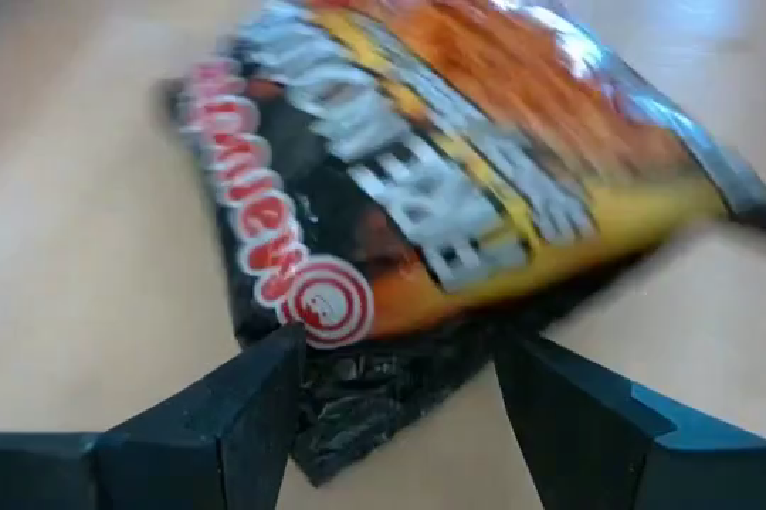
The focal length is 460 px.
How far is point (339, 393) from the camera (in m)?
0.106
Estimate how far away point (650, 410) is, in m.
0.064
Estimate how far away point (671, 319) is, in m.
0.129
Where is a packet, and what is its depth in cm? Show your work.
Pixel: (447, 162)
Opposite edges: (229, 278), (624, 63)
Size in pixels = sqrt((624 - 229)^2 + (278 - 63)^2) = 450 px
True size ≈ 10.7 cm
Depth = focal length * true size / size in pixels = 460 * 10.7 / 450 = 10.9 cm
